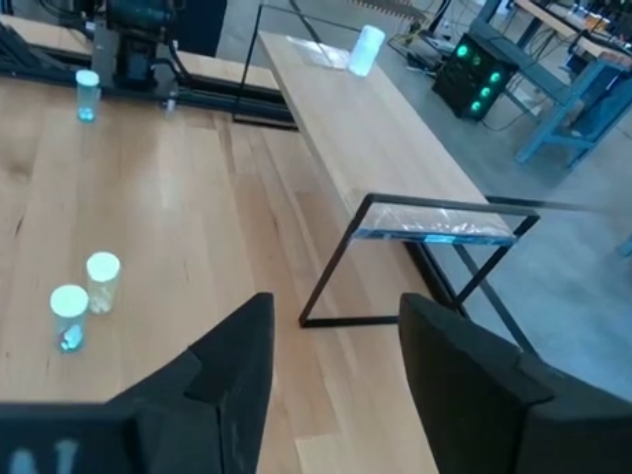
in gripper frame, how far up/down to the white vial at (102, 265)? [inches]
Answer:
The up/down move of the end effector in its own frame that lines it up with the white vial at (102, 265) is 4 in down.
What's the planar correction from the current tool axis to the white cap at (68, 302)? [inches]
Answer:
Aligning the claw with the white cap at (68, 302) in the gripper's frame takes 7 in left and 4 in down.
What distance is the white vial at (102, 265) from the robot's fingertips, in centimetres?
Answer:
The fingertips are 32 cm from the white vial at (102, 265).
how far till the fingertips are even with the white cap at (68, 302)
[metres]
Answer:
It's 0.21 m.
